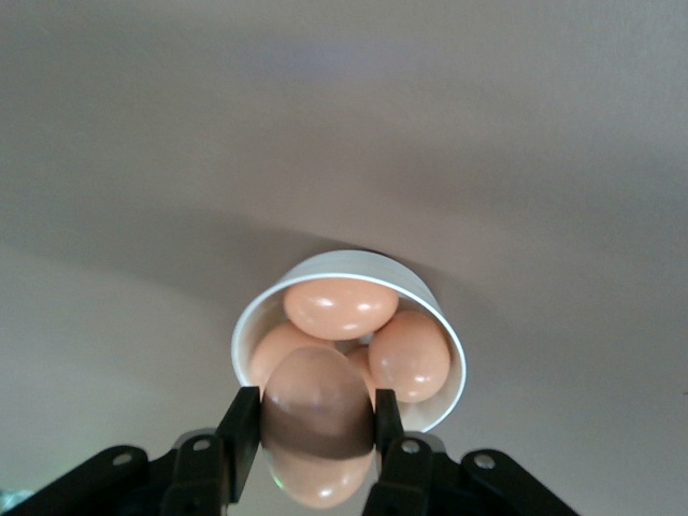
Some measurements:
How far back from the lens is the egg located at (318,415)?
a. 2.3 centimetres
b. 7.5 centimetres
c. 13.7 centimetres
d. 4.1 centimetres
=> c
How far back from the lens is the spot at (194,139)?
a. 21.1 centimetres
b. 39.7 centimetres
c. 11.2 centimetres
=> a
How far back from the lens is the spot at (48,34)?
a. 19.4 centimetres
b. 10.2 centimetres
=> a
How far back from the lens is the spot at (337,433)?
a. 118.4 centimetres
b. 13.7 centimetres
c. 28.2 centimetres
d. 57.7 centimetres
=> b
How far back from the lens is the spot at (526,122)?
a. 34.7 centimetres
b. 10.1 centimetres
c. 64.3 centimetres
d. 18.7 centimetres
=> d
